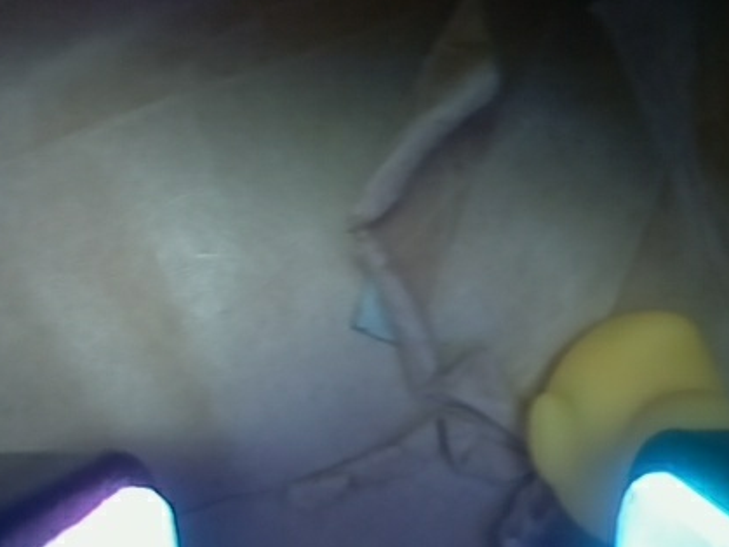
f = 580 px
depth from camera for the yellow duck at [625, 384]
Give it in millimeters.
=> about 82mm
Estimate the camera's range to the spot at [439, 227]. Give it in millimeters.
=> about 93mm
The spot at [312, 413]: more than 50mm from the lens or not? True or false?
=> true
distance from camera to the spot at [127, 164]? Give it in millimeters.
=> about 92mm
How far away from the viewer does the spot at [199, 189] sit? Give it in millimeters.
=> about 93mm
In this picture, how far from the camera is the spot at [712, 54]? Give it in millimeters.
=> about 89mm
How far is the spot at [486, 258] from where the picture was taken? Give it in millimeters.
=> about 93mm
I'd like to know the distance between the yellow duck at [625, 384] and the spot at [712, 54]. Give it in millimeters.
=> about 55mm
